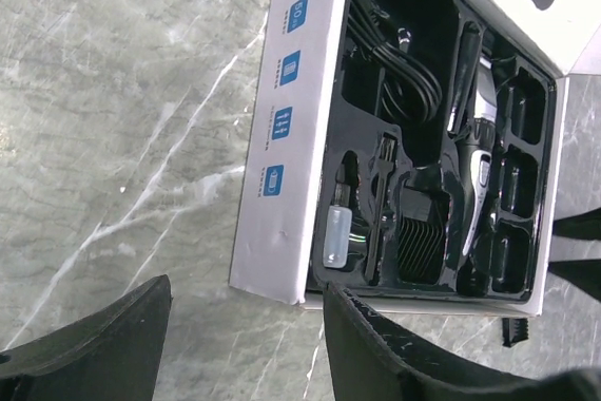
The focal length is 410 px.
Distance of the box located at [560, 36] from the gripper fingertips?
33.1 centimeters
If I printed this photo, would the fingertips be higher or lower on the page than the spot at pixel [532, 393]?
higher
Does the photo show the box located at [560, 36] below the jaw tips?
no
